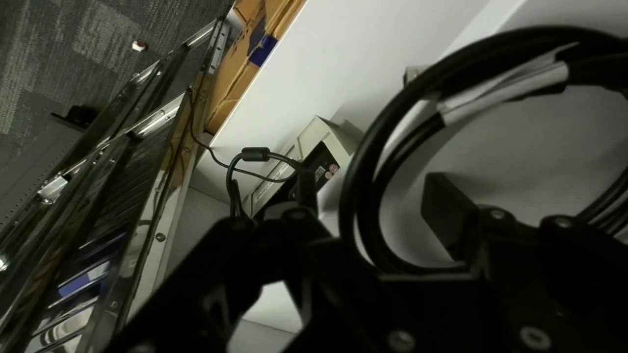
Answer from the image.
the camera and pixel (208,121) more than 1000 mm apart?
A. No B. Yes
A

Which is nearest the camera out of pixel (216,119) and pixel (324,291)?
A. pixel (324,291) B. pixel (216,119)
A

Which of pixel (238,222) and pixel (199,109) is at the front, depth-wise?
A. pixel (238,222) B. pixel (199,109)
A

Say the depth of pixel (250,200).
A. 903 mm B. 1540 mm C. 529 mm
C

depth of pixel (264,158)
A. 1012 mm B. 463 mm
B

